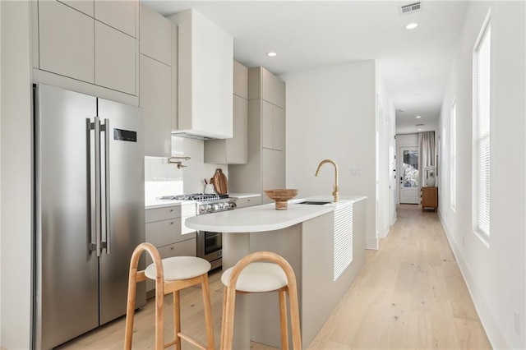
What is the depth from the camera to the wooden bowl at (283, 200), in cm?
229.1
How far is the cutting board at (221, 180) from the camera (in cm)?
456.6
